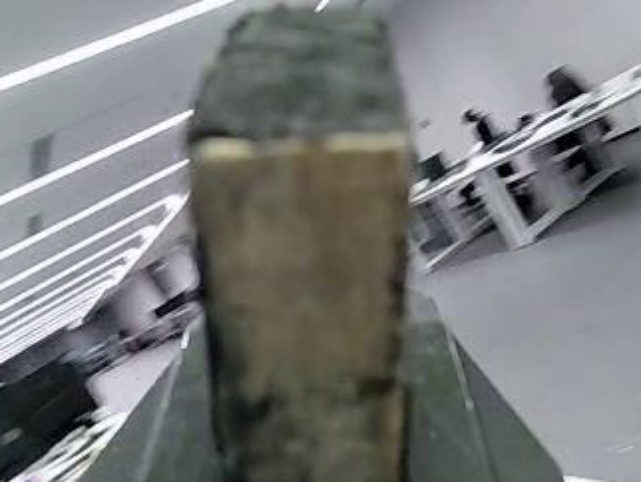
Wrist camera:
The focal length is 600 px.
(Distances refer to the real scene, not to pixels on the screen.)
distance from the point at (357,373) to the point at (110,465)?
0.031 m.
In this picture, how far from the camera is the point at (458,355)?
0.075 m.
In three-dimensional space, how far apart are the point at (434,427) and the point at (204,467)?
0.025 m.
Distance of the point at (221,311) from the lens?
0.053 m.
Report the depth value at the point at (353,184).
0.049 m.
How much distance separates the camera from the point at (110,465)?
0.065 m.
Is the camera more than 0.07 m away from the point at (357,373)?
No.
